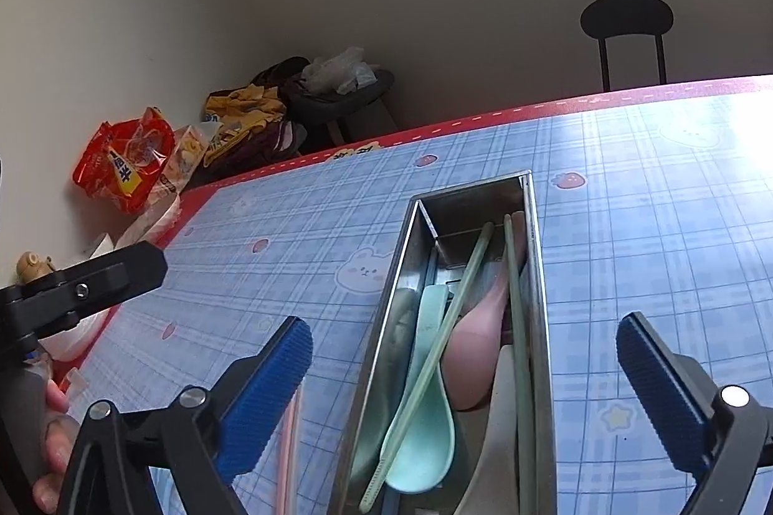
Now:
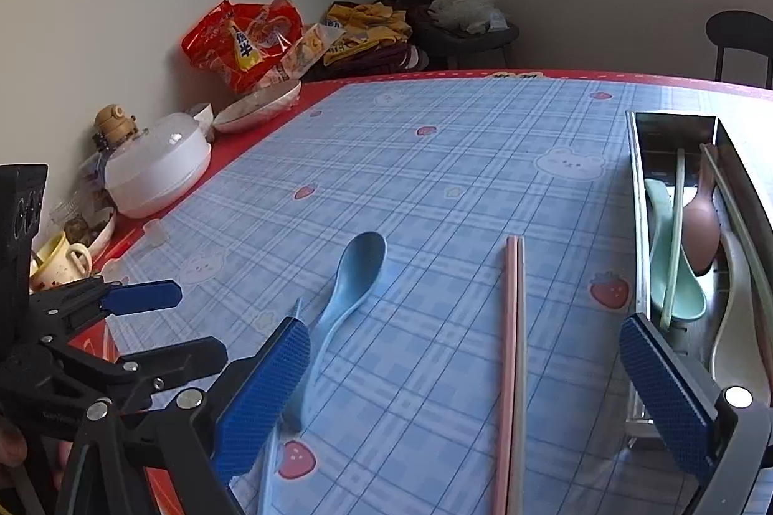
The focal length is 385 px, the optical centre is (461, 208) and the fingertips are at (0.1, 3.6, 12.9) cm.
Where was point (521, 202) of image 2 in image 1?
[313, 331]
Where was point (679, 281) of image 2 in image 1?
[418, 434]
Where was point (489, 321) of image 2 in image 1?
[272, 468]
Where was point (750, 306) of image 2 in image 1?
[511, 461]
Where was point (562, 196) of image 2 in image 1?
[350, 318]
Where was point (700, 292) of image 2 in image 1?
[447, 444]
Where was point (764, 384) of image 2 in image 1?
out of view
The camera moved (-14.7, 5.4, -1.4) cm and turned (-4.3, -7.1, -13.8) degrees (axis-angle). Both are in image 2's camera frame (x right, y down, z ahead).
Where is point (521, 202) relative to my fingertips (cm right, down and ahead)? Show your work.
Same point in image 1: (313, 331)
Lens distortion: too large to triangulate
Depth by eye ≈ 30.9 cm
Right of the camera = (x - centre x) * depth / focal length = (521 - 461) * 30.9 / 385 = 4.8 cm
Down from the camera = (y - centre y) * depth / focal length = (202 - 208) * 30.9 / 385 = -0.5 cm
Offset = (right, down, depth) - fingertips = (4.8, -0.5, 30.9) - (0.1, 3.6, 12.9) = (4.7, -4.1, 18.0) cm
Between the fingers? no
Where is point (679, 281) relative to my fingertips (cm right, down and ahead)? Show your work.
Same point in image 1: (418, 434)
Lens distortion: too large to triangulate
Depth by eye ≈ 19.1 cm
Right of the camera ≈ 12.5 cm
Down from the camera ≈ 4.2 cm
Offset = (right, down, depth) - fingertips = (12.5, 4.2, 19.1) - (0.1, 3.6, 12.9) = (12.4, 0.6, 6.2) cm
Between the fingers? no
